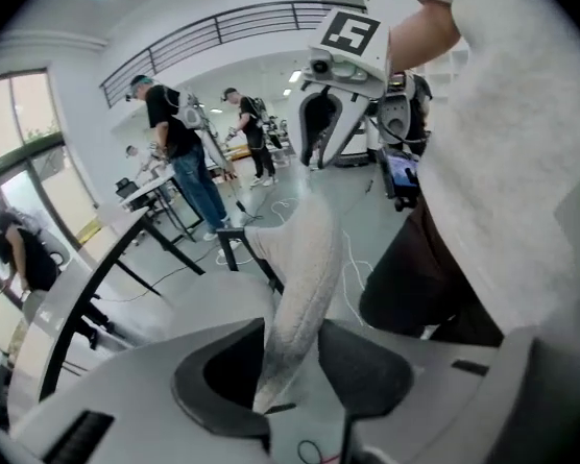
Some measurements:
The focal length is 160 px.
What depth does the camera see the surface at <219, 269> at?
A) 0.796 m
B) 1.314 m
B) 1.314 m
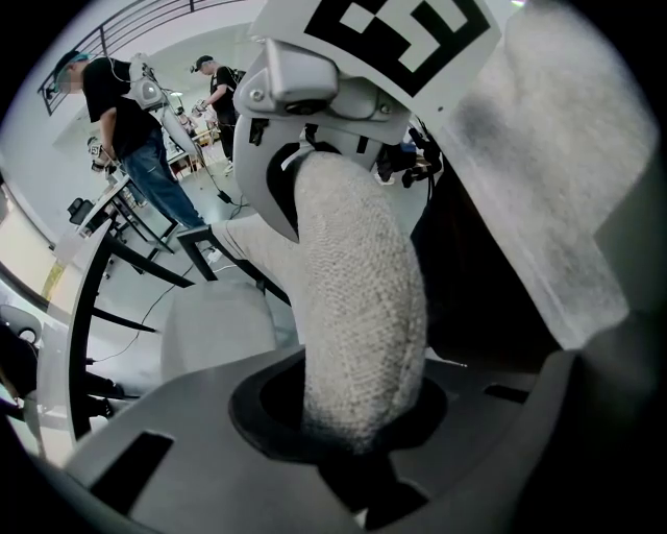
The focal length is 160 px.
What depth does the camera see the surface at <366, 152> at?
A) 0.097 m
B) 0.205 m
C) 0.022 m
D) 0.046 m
A) 0.097 m
